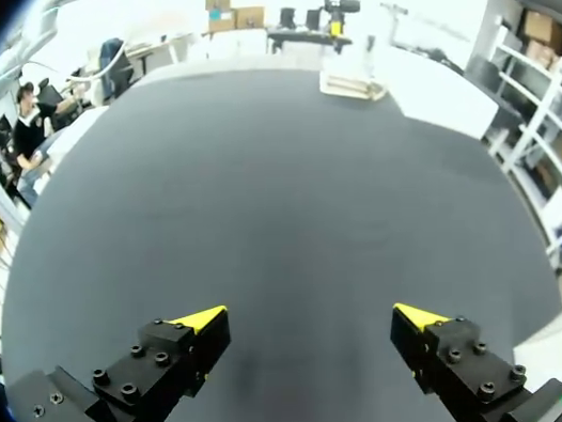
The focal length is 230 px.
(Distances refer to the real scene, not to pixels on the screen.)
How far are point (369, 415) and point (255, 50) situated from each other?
282.9 centimetres

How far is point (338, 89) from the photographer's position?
0.543 metres

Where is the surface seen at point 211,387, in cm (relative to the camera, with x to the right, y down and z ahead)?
(-7.5, 16.7, 16.4)

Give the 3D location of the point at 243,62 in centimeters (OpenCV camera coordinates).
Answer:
(-16.7, -58.5, 75.0)

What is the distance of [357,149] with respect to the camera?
0.387 metres

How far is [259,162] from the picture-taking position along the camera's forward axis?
0.354 m

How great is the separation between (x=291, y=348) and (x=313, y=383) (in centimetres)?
4.2

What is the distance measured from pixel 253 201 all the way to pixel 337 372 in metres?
0.231

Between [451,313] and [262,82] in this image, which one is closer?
[451,313]

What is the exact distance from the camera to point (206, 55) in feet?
6.742

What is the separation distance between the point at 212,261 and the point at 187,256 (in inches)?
1.29

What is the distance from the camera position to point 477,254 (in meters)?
0.251

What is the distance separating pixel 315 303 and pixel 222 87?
0.612 meters

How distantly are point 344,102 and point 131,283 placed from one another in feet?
1.894

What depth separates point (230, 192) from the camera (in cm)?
31.4

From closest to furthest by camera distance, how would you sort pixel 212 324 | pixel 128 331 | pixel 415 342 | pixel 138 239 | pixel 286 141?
pixel 415 342 < pixel 212 324 < pixel 128 331 < pixel 138 239 < pixel 286 141

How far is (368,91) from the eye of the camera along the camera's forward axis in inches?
22.24

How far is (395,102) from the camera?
1.835ft

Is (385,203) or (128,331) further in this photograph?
(385,203)

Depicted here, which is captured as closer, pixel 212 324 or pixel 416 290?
pixel 212 324

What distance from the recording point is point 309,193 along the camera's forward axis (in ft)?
1.032

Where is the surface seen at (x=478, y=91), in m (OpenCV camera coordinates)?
(0.578, -0.387, 0.420)

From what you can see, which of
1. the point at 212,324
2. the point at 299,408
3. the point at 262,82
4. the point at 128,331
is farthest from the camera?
the point at 262,82
